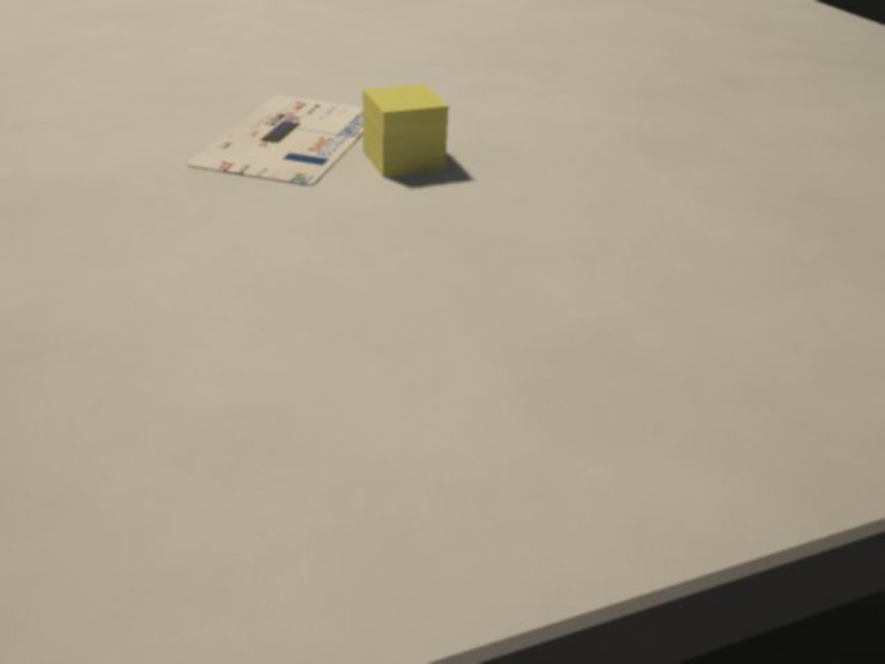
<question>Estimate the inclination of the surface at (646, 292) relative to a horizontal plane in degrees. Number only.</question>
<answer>0</answer>
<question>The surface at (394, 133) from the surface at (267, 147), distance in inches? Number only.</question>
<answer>2.4</answer>
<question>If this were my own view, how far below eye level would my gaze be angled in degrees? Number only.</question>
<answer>35</answer>
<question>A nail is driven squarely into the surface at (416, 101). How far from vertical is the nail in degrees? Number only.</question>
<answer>1</answer>
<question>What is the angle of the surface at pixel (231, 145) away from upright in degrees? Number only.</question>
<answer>90</answer>
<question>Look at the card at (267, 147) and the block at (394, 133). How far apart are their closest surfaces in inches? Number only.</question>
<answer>0.3</answer>
